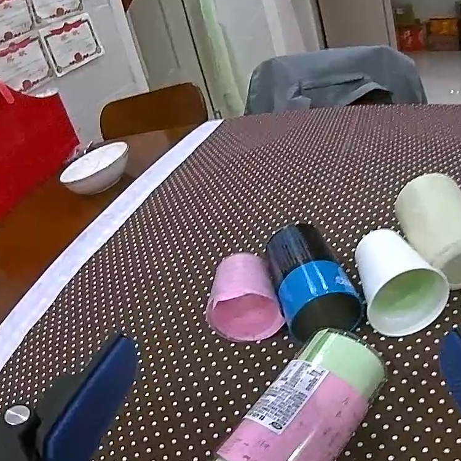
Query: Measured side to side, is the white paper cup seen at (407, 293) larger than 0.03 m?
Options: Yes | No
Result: Yes
